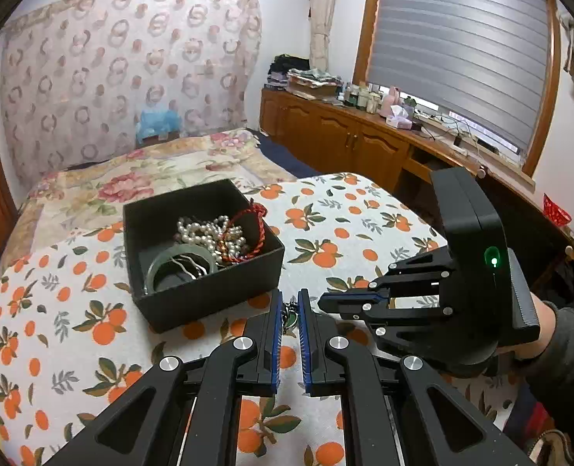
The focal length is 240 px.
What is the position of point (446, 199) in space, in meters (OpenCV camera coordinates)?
(0.079, -0.017, 0.099)

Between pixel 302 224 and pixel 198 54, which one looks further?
pixel 198 54

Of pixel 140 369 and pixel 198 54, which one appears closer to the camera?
pixel 140 369

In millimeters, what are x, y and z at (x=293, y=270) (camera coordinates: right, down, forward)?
(7, 40, 253)

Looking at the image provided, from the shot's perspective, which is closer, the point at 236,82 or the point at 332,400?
the point at 332,400

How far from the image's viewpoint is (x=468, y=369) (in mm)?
87

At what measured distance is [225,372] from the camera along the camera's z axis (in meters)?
0.064

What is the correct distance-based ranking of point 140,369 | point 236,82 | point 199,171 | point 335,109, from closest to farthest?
point 140,369, point 199,171, point 335,109, point 236,82

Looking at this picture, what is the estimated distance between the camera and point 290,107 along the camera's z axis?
5.832 feet

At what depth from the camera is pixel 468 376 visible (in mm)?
87

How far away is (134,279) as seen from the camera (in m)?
0.161

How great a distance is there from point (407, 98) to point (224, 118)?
4.959ft

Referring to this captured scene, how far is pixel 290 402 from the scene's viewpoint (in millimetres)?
150

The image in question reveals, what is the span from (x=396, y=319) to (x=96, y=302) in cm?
27.4

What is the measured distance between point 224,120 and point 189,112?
0.329 m

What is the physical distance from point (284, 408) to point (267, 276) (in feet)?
0.374

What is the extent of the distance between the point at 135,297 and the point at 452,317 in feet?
0.708

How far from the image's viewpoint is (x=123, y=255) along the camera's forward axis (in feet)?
0.757

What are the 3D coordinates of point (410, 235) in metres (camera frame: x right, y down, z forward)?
(0.189, 0.003, 0.332)

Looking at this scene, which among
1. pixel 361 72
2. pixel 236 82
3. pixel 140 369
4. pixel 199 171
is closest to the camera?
pixel 140 369

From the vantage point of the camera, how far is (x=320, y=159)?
5.562 feet

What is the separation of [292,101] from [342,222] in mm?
1768

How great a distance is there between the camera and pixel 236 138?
1.323 metres
